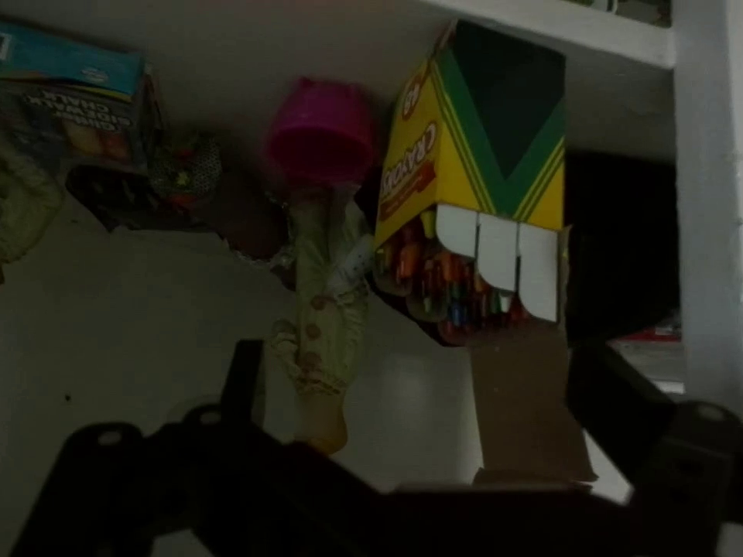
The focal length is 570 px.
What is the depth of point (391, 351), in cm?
61.1
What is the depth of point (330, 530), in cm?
7.9
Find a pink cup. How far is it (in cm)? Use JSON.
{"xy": [330, 159], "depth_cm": 32.0}
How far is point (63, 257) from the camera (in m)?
0.566
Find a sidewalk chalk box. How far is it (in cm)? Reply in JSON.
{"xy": [65, 90], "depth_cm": 28.1}
